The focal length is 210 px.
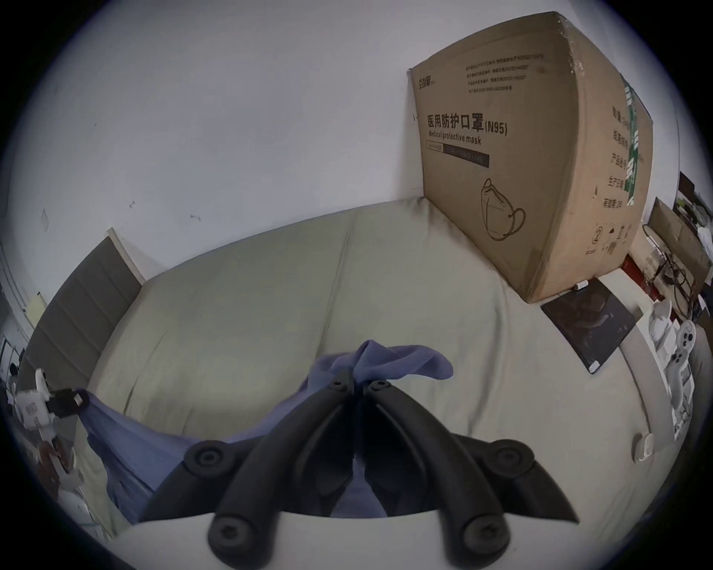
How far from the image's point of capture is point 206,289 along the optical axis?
0.536 meters

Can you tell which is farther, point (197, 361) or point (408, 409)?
point (197, 361)

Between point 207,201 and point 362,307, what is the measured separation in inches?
29.92

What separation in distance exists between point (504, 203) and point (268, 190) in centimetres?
73.3

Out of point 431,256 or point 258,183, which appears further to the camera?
point 258,183

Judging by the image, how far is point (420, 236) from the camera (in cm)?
52.6

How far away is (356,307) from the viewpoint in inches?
14.82

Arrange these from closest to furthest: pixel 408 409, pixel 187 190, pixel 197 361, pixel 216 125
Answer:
pixel 408 409 → pixel 197 361 → pixel 216 125 → pixel 187 190

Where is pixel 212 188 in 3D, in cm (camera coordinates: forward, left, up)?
(63.0, 54.8, 37.0)

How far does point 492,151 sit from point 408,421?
463mm

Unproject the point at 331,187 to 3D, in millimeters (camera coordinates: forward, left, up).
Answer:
(716, 92, 356)

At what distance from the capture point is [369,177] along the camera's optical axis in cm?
70.6

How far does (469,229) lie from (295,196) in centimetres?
59.9

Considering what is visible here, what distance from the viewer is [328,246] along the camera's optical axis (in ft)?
1.847

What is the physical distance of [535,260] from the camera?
274mm

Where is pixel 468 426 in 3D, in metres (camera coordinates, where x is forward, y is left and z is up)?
(0.194, -0.135, -0.170)

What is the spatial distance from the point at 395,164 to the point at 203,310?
2.550 feet

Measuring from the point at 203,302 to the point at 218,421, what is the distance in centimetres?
36.4

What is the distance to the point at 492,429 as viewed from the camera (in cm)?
18.2

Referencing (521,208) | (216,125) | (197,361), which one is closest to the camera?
(521,208)

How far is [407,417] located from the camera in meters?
0.066

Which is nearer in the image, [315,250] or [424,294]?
[424,294]

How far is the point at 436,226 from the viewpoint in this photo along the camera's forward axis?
554 mm
